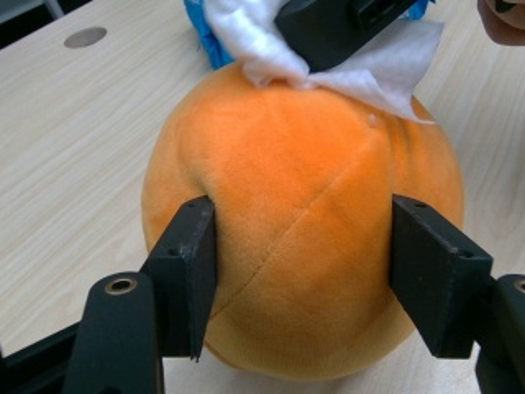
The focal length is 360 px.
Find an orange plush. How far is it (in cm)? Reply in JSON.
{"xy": [301, 160], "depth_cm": 8.4}
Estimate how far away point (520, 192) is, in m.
0.205
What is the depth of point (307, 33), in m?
0.098
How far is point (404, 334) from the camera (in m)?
0.107
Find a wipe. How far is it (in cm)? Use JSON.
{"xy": [378, 77], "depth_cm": 9.3}
